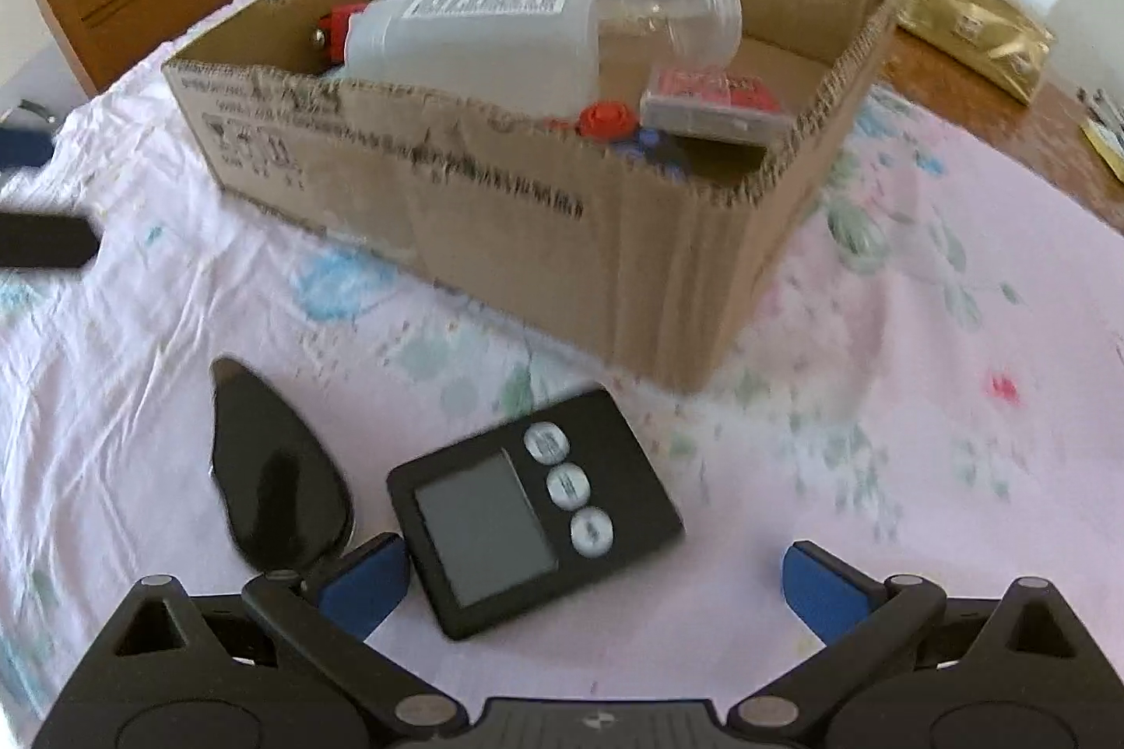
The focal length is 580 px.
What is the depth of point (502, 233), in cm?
14.5
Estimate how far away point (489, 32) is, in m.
0.15
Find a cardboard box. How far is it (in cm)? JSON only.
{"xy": [633, 265], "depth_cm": 12.9}
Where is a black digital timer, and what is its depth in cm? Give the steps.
Pixel: (542, 504)
Endpoints: (497, 426), (569, 591)
Size in the image = sqrt((569 - 497)^2 + (591 - 426)^2) = 180 px
Physical size ≈ 4.8 cm
Depth = focal length * physical size / size in the image = 580 * 4.8 / 180 = 15.5 cm
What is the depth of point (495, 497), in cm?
14.8
